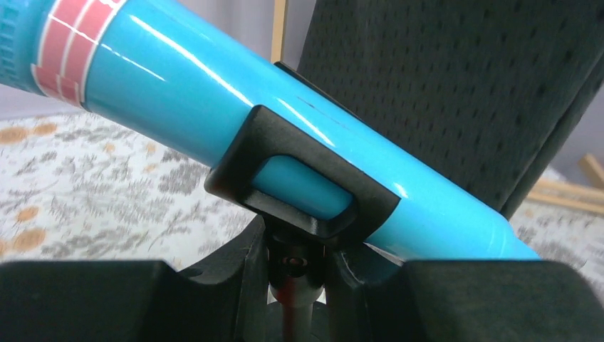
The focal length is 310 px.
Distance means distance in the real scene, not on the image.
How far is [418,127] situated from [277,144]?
0.27m

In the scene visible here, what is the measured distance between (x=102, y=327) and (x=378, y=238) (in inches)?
2.87

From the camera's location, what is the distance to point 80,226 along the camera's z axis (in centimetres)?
36.0

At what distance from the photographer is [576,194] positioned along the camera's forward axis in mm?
479

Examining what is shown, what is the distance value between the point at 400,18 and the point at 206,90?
1.045 ft

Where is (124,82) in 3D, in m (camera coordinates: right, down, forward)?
(-0.038, -0.020, 0.065)

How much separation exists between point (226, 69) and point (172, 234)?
0.35 m

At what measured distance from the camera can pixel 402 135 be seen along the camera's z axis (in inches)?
13.33

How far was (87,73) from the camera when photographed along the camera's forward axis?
0.206 feet

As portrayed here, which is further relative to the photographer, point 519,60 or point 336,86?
point 336,86

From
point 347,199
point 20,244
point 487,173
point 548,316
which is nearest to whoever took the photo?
point 548,316

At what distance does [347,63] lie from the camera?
44.8 centimetres

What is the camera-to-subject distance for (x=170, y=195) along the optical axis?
1.344 ft

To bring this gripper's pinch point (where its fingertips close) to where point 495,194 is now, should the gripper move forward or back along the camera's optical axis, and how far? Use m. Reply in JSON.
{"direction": "forward", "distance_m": 0.075}

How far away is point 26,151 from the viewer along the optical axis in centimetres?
42.6

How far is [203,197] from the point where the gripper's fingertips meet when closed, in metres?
0.30

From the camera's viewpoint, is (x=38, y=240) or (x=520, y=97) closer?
(x=520, y=97)

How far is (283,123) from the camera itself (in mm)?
69

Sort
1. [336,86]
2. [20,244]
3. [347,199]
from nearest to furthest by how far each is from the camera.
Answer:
[347,199]
[20,244]
[336,86]

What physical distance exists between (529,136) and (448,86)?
0.309ft

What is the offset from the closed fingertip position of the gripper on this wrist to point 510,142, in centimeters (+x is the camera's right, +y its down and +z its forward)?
(14.3, -4.1, 5.7)

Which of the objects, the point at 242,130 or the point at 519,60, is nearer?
the point at 242,130

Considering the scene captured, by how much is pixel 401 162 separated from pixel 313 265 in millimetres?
47

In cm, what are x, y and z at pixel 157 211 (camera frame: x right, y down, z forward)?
(-18.7, 4.7, 39.0)

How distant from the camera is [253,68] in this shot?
0.07 meters

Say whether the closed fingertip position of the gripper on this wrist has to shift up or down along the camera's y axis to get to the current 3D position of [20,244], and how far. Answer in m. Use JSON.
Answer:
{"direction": "down", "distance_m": 0.058}

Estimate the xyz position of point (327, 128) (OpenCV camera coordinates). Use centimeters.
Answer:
(0.6, -1.1, 7.6)
